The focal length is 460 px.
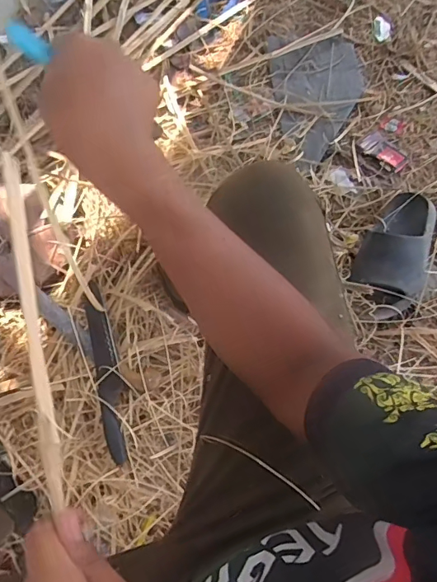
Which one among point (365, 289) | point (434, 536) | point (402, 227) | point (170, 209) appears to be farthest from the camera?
point (402, 227)

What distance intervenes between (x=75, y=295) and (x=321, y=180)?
523 millimetres

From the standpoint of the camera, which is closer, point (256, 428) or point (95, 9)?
point (256, 428)

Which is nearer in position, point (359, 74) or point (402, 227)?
point (402, 227)

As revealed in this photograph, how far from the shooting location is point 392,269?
0.807 m

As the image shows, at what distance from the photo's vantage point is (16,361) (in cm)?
79.5

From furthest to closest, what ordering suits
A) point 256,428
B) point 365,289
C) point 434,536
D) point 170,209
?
1. point 365,289
2. point 256,428
3. point 170,209
4. point 434,536

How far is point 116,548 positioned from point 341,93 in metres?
0.969

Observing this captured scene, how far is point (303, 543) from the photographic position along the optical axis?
317 millimetres

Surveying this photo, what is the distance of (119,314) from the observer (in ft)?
2.683

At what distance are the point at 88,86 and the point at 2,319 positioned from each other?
0.592 meters

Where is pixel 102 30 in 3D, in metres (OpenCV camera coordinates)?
(-0.259, -0.583, 1.044)

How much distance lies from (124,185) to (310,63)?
853 millimetres

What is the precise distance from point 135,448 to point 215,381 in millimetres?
375

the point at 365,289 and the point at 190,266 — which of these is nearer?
the point at 190,266

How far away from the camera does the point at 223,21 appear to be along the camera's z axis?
1.087 m

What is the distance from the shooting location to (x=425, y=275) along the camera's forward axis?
80.2 centimetres

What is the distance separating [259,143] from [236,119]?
93 millimetres

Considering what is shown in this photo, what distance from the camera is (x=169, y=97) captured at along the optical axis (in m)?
0.985

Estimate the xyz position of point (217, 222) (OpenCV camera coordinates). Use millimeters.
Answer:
(-1, -54, 365)

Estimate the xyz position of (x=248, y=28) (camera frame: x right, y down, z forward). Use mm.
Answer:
(70, -613, 1080)

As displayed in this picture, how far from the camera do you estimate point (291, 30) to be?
3.499 ft

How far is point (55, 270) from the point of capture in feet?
2.735
